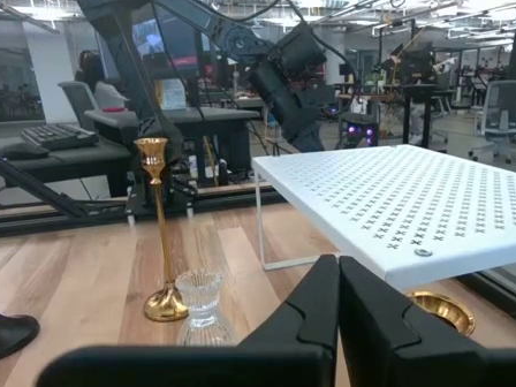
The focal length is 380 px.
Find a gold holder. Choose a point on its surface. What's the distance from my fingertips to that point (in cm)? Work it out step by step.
Where the fingertips would meet: at (339, 271), depth ≈ 10.9 cm
Gold holder: at (438, 304), depth ≈ 41.0 cm
Forward = object depth - fingertip depth = 41.0 - 10.9 = 30.1 cm
Right of the fingertips ≈ 13.8 cm
Down from the fingertips ≈ 8.8 cm
Total distance = sqrt(forward^2 + right^2 + down^2) = sqrt(30.1^2 + 13.8^2 + 8.8^2) = 34.3 cm
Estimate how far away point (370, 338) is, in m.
0.069
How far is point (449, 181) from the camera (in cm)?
34.5
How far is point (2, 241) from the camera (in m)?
0.613
